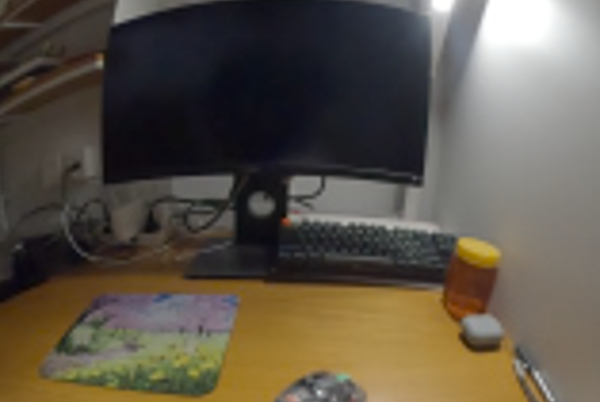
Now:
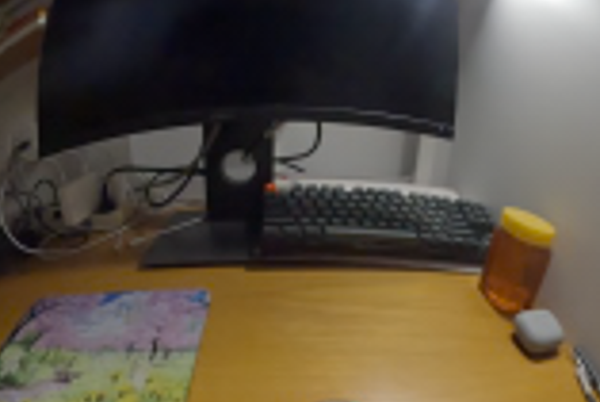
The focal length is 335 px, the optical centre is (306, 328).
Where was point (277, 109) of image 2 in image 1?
[290, 166]
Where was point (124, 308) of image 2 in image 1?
[174, 304]
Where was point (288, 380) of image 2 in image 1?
[291, 352]
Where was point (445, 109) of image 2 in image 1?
[417, 161]
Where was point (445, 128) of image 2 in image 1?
[417, 178]
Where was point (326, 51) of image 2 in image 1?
[327, 121]
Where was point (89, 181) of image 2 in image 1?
[137, 206]
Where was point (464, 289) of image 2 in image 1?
[427, 301]
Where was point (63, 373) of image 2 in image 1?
[130, 344]
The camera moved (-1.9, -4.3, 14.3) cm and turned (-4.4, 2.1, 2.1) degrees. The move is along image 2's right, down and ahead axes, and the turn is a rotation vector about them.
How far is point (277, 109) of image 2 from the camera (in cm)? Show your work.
Same point in image 1: (290, 166)
Lens distortion: too large to triangulate
Depth by eye ≈ 31.8 cm
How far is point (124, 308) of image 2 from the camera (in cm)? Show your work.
Same point in image 1: (174, 304)
Lens distortion: too large to triangulate
Depth by eye ≈ 33.3 cm
